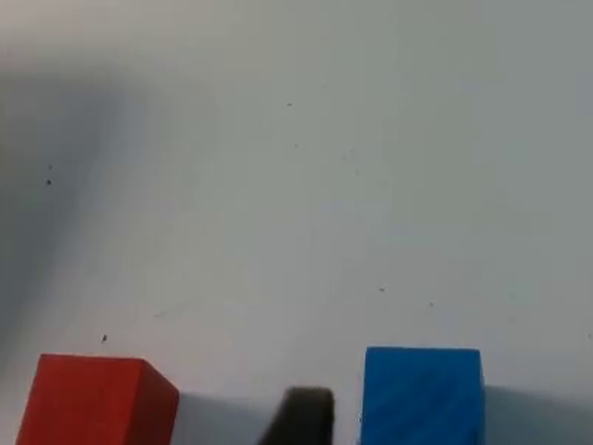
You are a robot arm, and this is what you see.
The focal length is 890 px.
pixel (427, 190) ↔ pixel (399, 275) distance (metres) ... 0.052
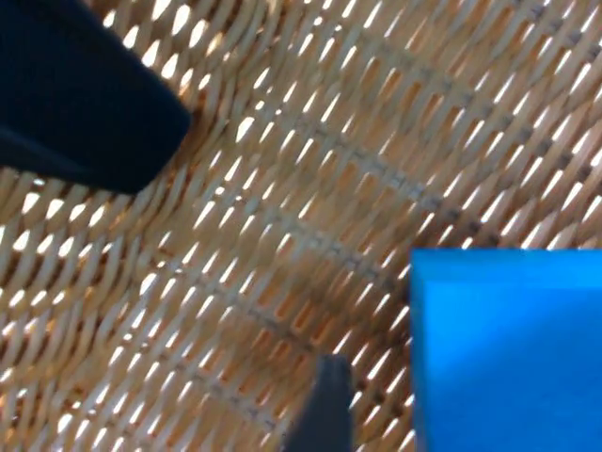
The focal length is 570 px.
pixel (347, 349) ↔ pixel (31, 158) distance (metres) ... 0.082
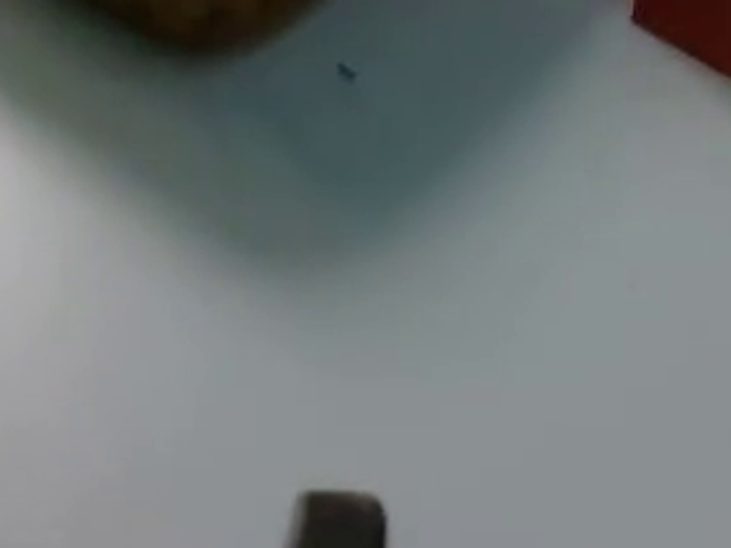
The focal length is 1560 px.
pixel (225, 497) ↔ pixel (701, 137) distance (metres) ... 0.207
